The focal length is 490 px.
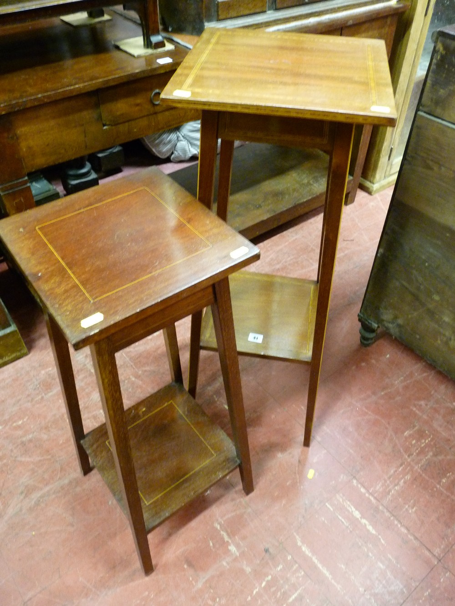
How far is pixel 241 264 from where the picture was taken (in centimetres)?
88

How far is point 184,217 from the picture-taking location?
0.98 m

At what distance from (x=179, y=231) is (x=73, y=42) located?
1.04 meters

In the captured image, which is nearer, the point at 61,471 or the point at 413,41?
the point at 61,471

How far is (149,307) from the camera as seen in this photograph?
80 centimetres

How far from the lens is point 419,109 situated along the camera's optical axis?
130 centimetres

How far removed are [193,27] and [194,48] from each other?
26.2 inches

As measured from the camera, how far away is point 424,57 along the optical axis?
2.49 meters

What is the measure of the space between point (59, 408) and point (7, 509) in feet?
1.11

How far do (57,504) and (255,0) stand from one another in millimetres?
1730

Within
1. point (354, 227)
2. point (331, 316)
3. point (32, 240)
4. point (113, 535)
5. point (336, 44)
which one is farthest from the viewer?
point (354, 227)

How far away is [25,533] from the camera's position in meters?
1.32

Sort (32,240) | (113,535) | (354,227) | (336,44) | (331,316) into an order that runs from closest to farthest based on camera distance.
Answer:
(32,240) → (336,44) → (113,535) → (331,316) → (354,227)

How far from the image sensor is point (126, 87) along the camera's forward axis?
145cm

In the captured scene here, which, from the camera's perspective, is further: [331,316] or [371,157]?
[371,157]

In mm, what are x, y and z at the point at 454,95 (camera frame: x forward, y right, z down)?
(1211, 563, -516)

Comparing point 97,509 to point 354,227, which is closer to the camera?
point 97,509

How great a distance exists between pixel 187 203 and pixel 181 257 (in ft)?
0.60

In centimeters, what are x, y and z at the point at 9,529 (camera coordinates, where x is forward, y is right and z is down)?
(133, -59, 62)

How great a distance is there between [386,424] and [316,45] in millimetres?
1125

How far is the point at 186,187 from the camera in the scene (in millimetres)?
2178

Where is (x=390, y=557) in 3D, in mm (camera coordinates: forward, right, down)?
(1278, 427, 667)

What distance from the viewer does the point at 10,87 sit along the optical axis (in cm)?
133
